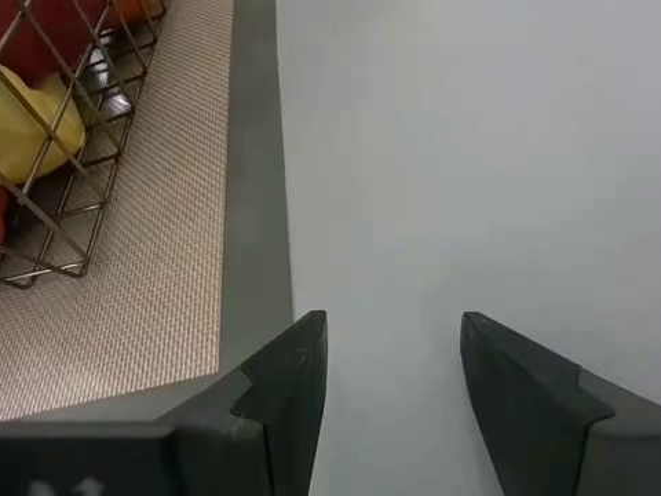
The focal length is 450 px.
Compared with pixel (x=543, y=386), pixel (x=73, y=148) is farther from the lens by 12 cm.
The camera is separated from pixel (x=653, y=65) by 14 cm.
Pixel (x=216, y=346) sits 14 cm from the camera.
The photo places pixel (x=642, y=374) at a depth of 10 cm.
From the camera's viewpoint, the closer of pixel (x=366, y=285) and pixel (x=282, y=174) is pixel (x=366, y=285).
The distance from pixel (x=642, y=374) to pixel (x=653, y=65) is 10 cm.
